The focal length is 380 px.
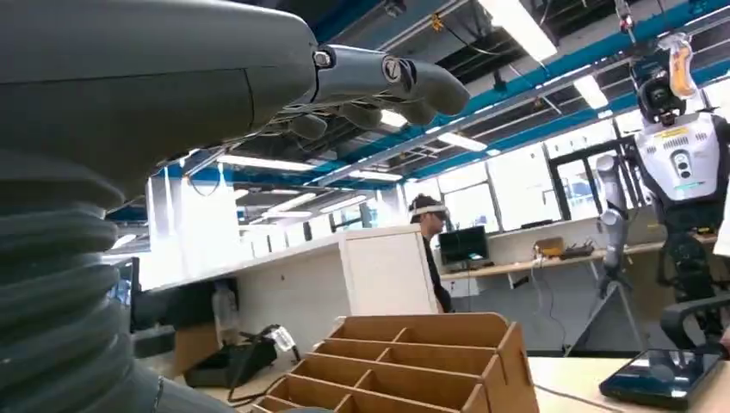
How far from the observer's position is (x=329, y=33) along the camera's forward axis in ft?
8.986

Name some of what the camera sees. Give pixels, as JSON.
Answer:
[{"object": "sorter box", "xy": [414, 360]}]

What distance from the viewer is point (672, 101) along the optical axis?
1.659 meters
